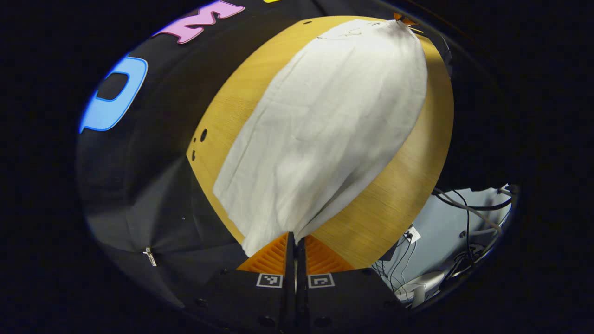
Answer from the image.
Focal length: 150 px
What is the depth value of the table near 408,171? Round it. around 14 cm
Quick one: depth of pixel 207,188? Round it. around 36 cm
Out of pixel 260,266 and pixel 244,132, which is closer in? pixel 260,266
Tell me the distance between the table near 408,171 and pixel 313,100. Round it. around 17 cm
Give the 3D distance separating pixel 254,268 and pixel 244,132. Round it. around 30 cm
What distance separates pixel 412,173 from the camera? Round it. around 14 cm
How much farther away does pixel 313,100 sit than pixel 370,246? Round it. around 7 cm
